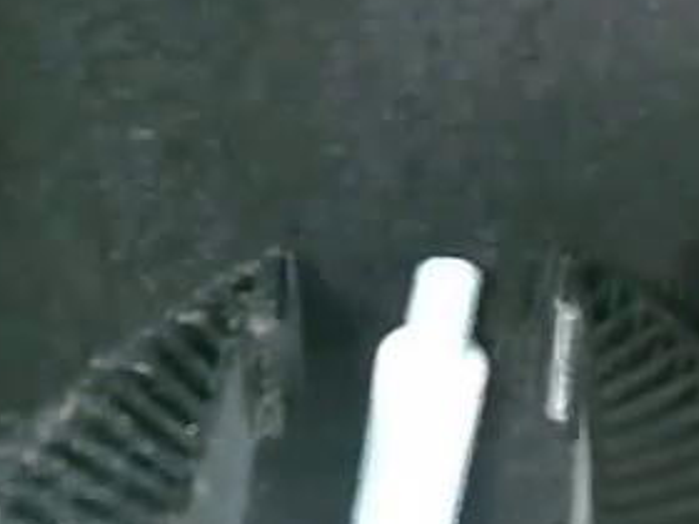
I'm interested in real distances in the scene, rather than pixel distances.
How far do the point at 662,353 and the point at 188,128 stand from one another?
5.4 cm

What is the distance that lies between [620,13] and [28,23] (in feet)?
0.200

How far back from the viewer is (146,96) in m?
0.120

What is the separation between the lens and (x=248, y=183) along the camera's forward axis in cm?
12.4

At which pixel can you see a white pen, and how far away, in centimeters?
[413,510], 13.4 centimeters

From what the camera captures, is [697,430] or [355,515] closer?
[697,430]

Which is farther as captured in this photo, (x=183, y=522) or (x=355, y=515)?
(x=355, y=515)

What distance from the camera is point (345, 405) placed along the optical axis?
136 mm

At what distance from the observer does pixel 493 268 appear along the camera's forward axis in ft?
0.416

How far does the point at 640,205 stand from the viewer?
122 mm

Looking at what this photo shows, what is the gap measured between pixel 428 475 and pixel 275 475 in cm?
2.1

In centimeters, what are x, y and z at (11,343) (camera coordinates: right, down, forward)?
(-3.9, 0.9, 13.5)

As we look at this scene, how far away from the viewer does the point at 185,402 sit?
11.3 cm

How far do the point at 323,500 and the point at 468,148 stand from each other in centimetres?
5.0

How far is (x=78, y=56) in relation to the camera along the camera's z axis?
0.388ft

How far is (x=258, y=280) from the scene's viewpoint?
0.412 ft

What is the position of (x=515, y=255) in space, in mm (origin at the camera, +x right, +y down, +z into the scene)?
(18, -1, 126)
